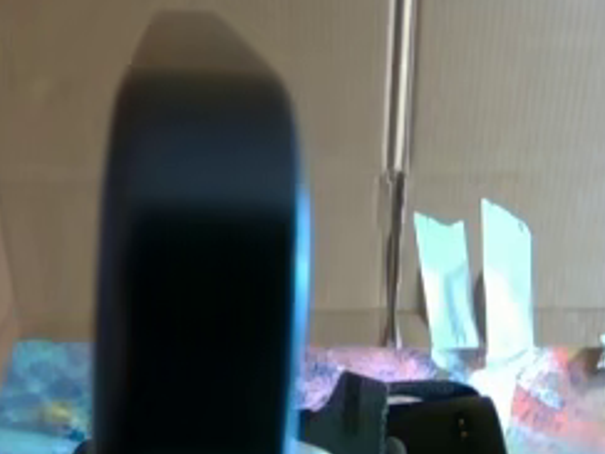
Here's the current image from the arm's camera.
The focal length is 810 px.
Query: Tell me how far into the scene pixel (464, 318) sits, measured from the camera.
Result: 957 mm
Query: What's the depth to pixel (393, 313)?
Result: 948 mm
Query: How far into the scene is pixel (323, 239), counting from the camera?
Result: 896 mm
Query: distance from camera to pixel (445, 207)?
Result: 888 mm
Query: Say the depth of pixel (132, 296).
Result: 54 mm
Query: pixel (370, 172) further than 1700 mm from cam
(Y/N)
Result: N
Query: Distance of pixel (335, 197) from the lens?
Result: 873 mm
